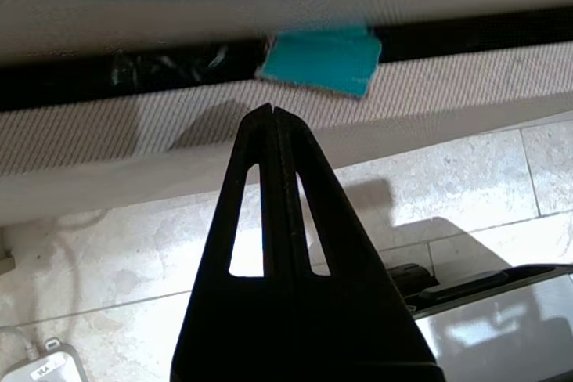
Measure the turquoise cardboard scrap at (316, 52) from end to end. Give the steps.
Physical size ≈ 2.7 cm
Opposite edges: (273, 44), (376, 64)
Apparent size = √((376 − 273)² + (64 − 44)²) = 105 px
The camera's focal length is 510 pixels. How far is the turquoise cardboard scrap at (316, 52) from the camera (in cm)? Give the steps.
Distance from the camera = focal length × physical size / apparent size = 510 × 2.7 / 105 = 13.1 cm
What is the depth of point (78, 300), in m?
0.694
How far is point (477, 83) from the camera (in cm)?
15.0
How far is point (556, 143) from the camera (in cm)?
78.9
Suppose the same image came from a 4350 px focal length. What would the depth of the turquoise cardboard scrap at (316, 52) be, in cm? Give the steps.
Distance from the camera = focal length × physical size / apparent size = 4350 × 2.7 / 105 = 111.9 cm
